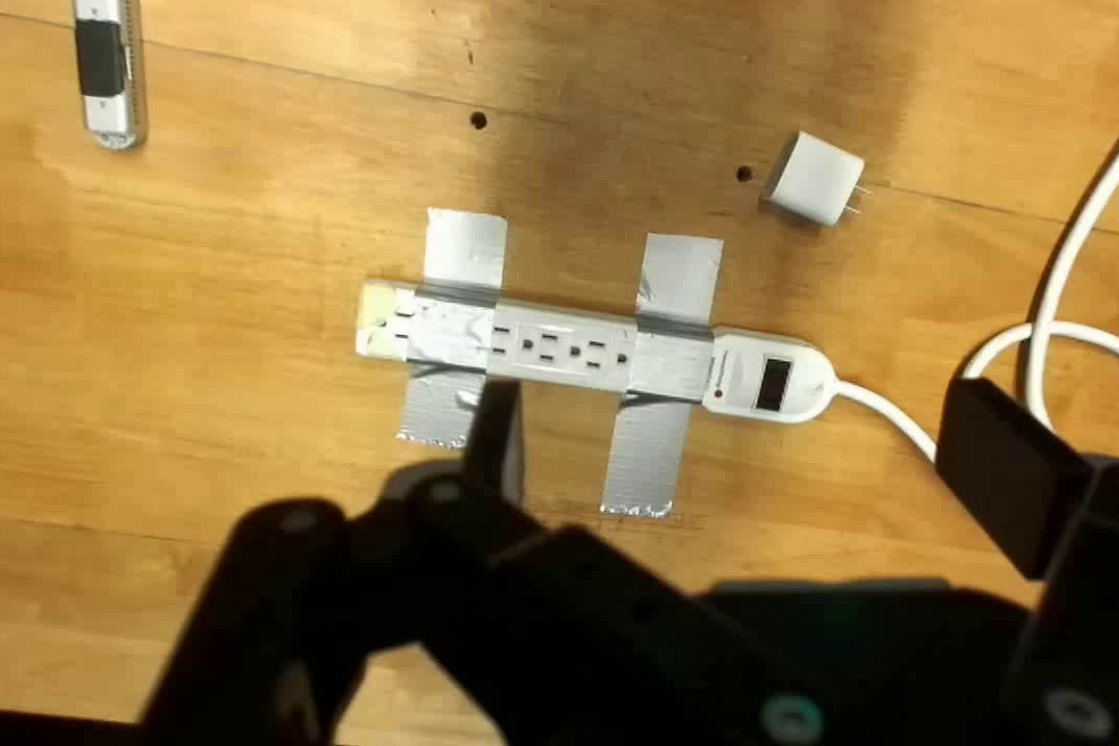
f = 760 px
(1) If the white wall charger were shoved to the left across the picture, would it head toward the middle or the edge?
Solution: the middle
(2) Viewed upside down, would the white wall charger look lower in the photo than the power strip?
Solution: yes
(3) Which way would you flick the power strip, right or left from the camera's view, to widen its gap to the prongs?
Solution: left
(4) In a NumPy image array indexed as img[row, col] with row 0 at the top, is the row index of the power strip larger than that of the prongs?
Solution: yes
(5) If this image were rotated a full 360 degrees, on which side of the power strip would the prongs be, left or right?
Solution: right
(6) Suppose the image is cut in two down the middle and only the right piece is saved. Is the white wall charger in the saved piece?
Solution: yes
